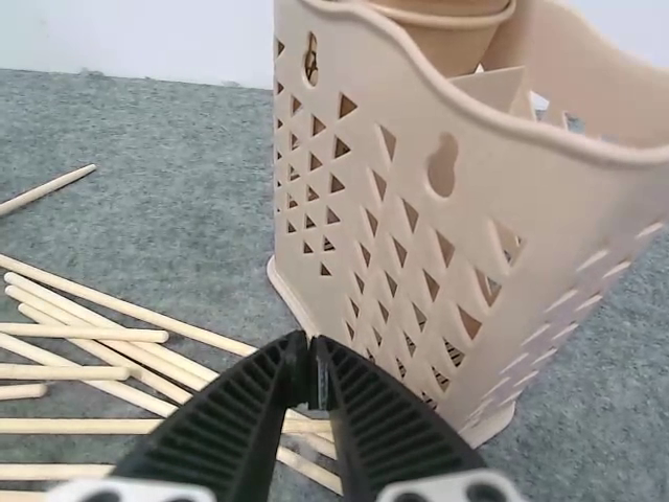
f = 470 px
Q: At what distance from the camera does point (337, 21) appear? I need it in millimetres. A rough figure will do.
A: about 139 mm
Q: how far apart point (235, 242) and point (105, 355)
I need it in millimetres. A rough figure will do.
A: about 95 mm
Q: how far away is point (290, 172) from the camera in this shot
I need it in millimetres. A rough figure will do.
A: about 202 mm
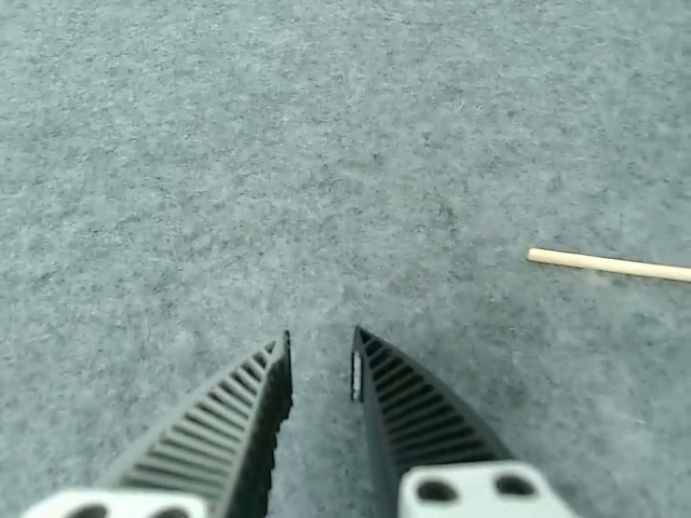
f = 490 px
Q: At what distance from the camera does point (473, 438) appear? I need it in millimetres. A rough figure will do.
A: about 88 mm
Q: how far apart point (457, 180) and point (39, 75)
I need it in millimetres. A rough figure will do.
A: about 238 mm
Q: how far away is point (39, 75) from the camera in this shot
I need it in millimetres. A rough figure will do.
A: about 273 mm
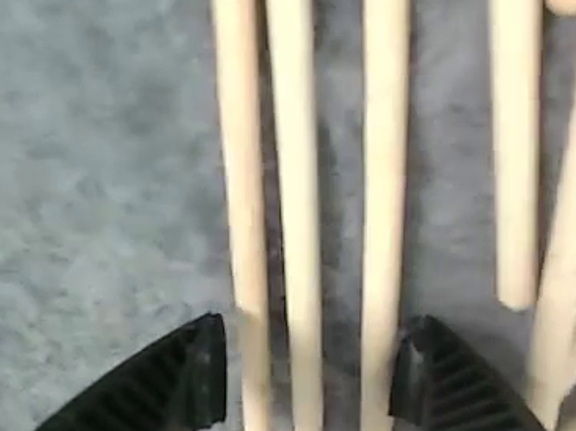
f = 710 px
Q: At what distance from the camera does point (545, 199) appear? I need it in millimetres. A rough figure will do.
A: about 110 mm
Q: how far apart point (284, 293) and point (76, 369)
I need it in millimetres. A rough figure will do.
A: about 48 mm
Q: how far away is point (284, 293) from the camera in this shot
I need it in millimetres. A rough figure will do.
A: about 126 mm
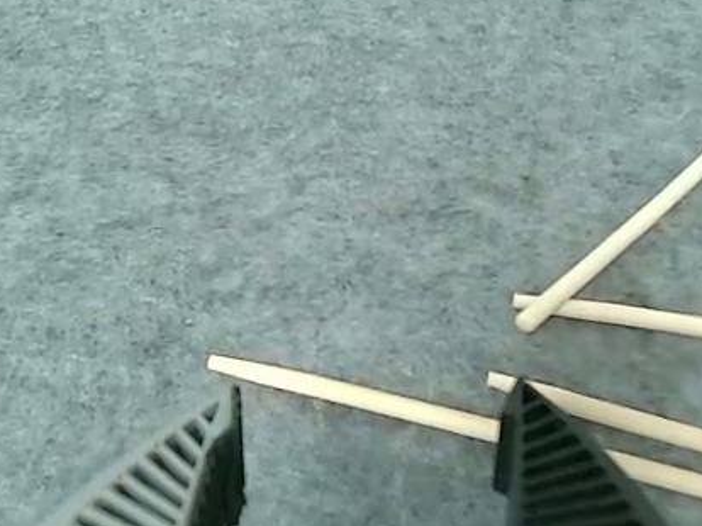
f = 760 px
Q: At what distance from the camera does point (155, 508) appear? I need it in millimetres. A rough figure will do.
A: about 97 mm
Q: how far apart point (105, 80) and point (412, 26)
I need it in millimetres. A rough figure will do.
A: about 103 mm
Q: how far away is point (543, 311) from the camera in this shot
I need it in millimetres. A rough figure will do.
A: about 210 mm
